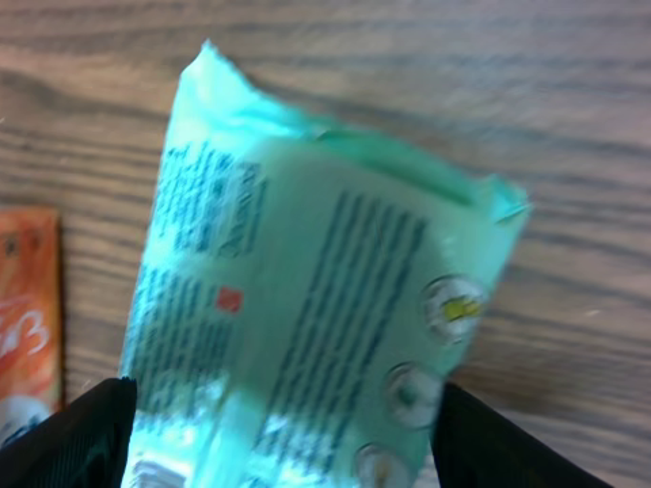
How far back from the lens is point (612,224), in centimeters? Around 10.3 cm.
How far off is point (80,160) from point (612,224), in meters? They're about 0.133 m apart.
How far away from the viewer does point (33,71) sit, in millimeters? That's 114 mm.
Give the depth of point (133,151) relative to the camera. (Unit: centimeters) 11.4 cm, roughly.
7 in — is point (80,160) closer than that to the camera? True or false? True
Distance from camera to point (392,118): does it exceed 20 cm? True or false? False
